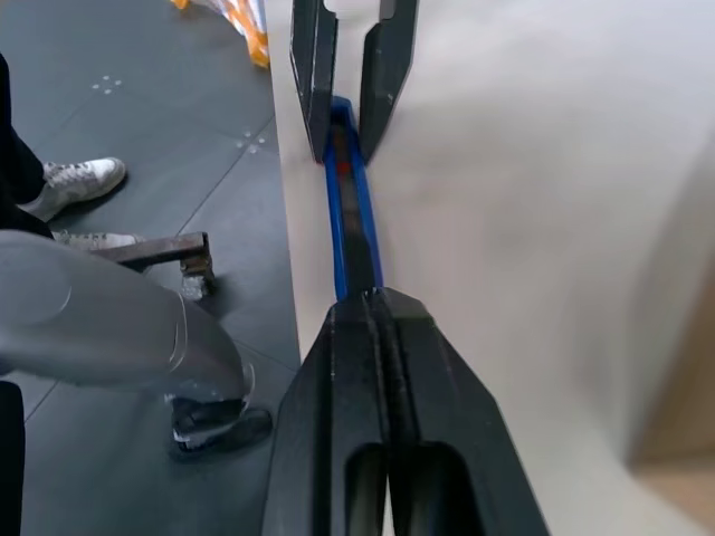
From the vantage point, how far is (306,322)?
0.437 feet

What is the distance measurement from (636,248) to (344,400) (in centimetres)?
14.8

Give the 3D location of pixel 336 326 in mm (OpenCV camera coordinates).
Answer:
(-2, 10, 74)

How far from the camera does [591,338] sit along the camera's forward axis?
0.142 meters

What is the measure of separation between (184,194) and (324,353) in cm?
96.5

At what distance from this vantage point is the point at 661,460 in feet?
0.377

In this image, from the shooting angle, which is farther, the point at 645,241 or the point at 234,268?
the point at 234,268

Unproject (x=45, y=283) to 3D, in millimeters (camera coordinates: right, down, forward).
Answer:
(-191, 10, 276)

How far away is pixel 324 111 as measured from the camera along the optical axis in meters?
0.154

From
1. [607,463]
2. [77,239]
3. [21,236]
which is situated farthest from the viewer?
[77,239]

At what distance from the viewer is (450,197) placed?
16.3 centimetres

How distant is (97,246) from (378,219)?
2.720 feet

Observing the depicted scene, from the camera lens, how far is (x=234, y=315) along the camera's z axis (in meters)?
0.850

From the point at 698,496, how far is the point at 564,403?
0.037 meters

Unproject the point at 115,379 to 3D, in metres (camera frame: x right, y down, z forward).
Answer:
(-0.180, 0.086, 0.338)

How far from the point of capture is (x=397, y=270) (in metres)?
0.147

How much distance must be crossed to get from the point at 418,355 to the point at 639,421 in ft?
0.339

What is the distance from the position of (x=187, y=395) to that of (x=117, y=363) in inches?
5.81

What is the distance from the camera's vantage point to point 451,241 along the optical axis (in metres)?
0.154

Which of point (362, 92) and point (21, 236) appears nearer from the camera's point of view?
point (362, 92)

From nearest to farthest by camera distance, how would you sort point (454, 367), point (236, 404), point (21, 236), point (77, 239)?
point (454, 367) < point (21, 236) < point (236, 404) < point (77, 239)

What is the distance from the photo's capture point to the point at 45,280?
27.6cm

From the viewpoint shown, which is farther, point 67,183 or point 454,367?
point 67,183
